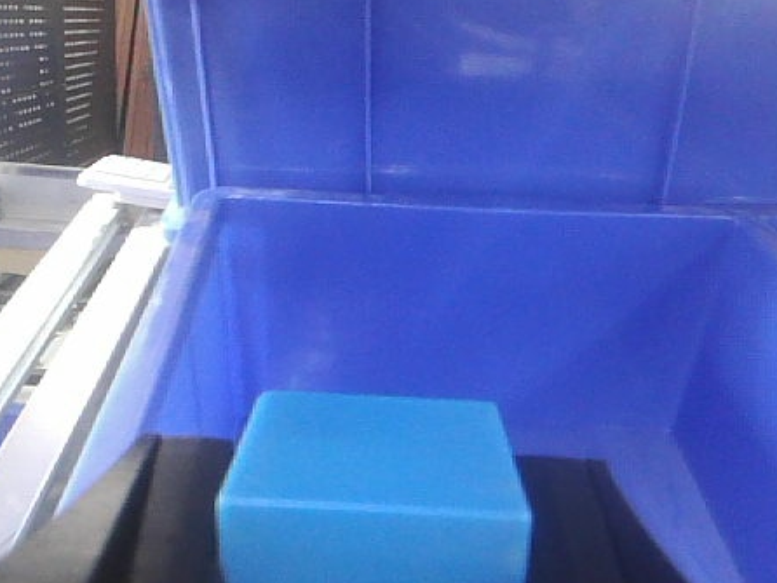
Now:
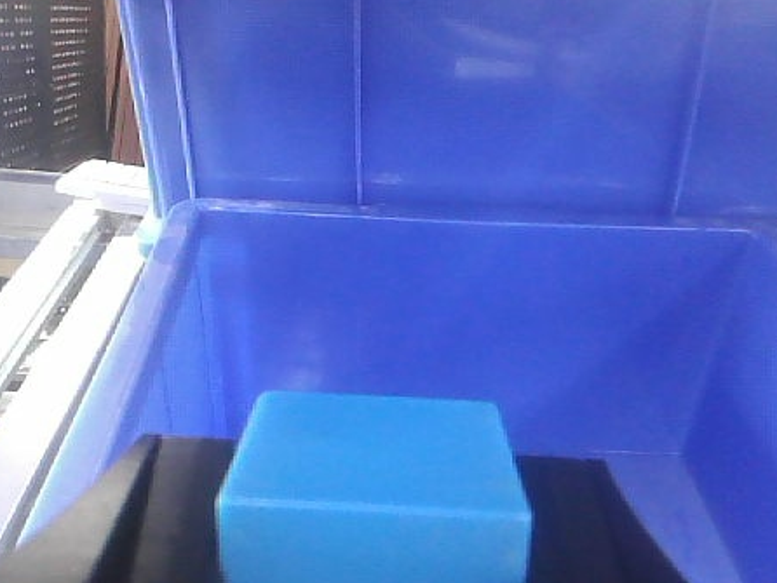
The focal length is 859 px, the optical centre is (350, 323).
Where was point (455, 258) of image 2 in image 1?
[458, 243]
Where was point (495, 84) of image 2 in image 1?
[496, 80]
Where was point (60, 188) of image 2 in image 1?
[81, 182]
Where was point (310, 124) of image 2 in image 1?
[324, 118]
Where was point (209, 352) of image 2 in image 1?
[229, 331]
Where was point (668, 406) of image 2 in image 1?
[659, 384]
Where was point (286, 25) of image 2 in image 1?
[302, 25]
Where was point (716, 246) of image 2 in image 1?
[703, 232]
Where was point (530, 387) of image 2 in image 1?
[529, 366]
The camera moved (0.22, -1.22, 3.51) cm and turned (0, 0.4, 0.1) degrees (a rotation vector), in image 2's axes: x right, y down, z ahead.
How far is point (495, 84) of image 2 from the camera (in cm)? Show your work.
In image 1: (496, 80)
Lens distortion: small
Corrected for the turn = (496, 80) rotated by (0, -0.4, -0.1) degrees = (489, 80)
Parallax in x = 489 - 495 = -6 px, too small to triangulate
Estimated depth ≈ 46.9 cm
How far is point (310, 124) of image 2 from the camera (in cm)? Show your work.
In image 1: (324, 118)
Lens distortion: small
Corrected for the turn = (324, 118) rotated by (0, -0.4, -0.1) degrees = (318, 118)
Parallax in x = 318 - 310 = 8 px, too small to triangulate
Estimated depth ≈ 48.3 cm
